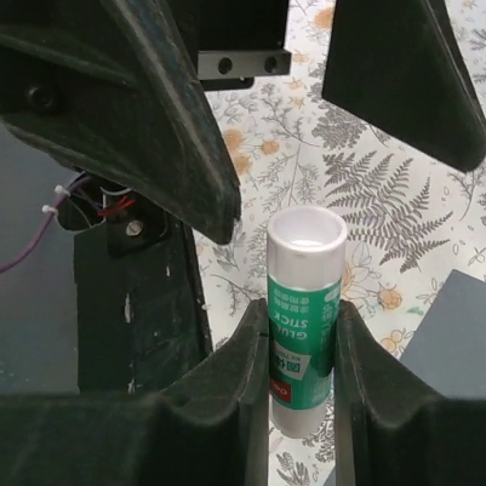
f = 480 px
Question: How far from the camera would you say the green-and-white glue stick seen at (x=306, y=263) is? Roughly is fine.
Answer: 11cm

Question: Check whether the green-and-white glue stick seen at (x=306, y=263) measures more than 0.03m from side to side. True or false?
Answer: False

